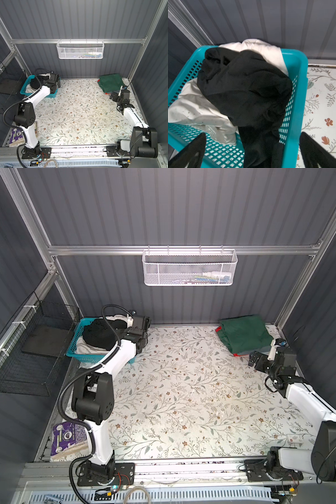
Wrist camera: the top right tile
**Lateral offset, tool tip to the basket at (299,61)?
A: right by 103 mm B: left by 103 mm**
A

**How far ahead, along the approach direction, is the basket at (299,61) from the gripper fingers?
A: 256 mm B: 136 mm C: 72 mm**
B

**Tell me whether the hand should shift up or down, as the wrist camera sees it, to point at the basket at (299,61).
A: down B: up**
B

